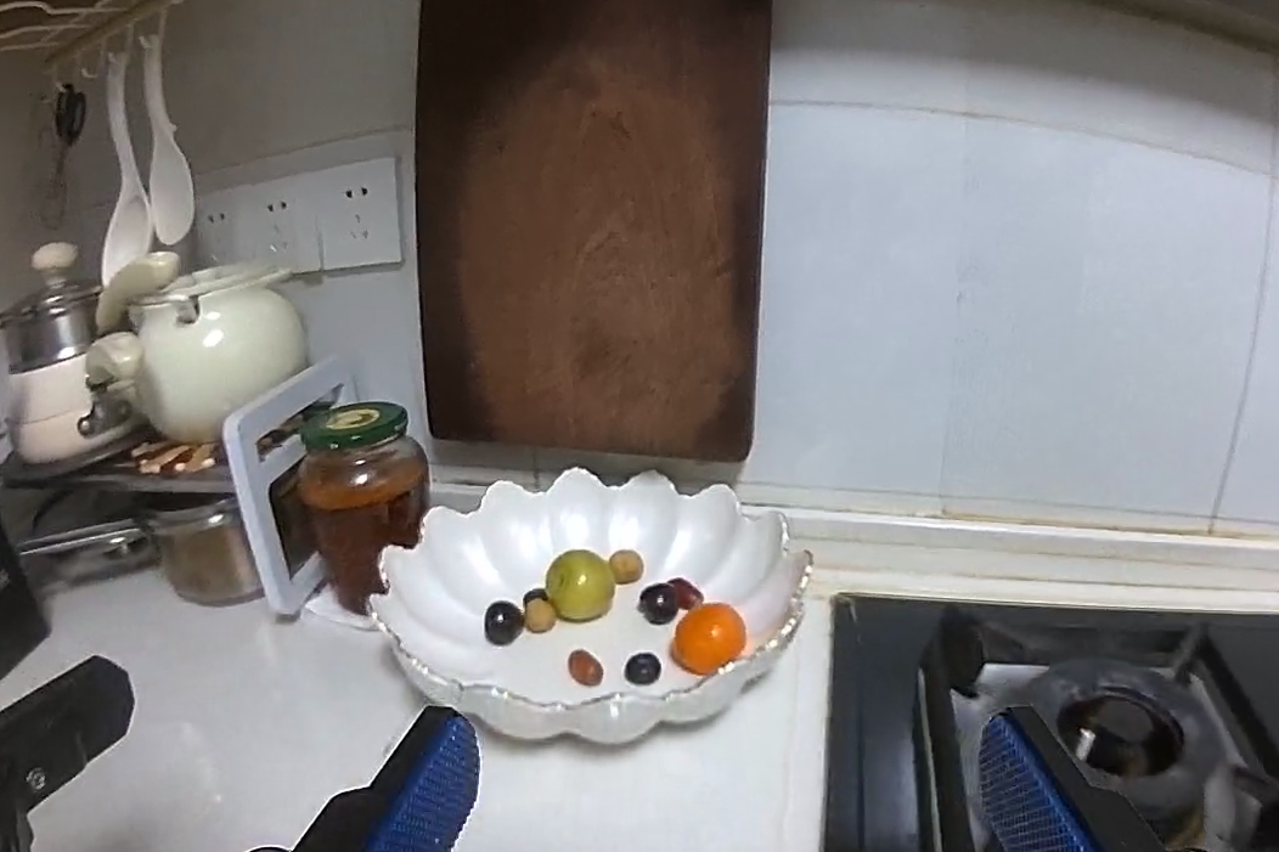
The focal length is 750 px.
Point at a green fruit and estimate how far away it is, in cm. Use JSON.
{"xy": [579, 580], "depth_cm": 49.6}
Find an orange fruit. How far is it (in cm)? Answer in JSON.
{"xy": [706, 635], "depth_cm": 45.1}
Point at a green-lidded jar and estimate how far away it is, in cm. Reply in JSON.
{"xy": [362, 475], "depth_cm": 48.1}
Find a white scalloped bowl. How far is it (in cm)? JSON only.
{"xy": [490, 552], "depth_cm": 54.7}
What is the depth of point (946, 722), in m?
0.368
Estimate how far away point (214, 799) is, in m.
0.338
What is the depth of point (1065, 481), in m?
0.564
